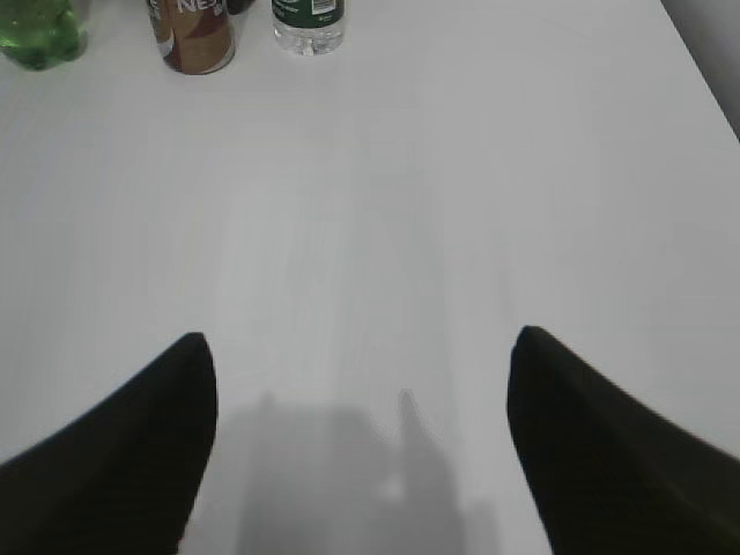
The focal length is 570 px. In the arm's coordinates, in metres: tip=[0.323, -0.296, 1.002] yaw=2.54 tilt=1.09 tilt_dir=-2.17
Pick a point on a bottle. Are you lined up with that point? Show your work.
Bottle: at (309, 26)
Spot straight below the gripper: (361, 517)
Error right in the image ≈ -0.031 m
Error up in the image ≈ 0.277 m
Image right, in the arm's axes = (cos(yaw), sin(yaw)) = (cos(2.54), sin(2.54)) = (-0.824, 0.566)
Image up, in the arm's axes = (-sin(yaw), cos(yaw)) = (-0.566, -0.824)
Move = error right × image right + error up × image up = -0.031 × (-0.824, 0.566) + 0.277 × (-0.566, -0.824) = (-0.131, -0.246) m
Goal = tip + move = (0.323, -0.296) + (-0.131, -0.246) = (0.192, -0.542) m
Distance to move = √((-0.131)² + (-0.246)²) = 0.279 m
Lined up (within 0.02 m)? 0.279 ≥ 0.02, so no
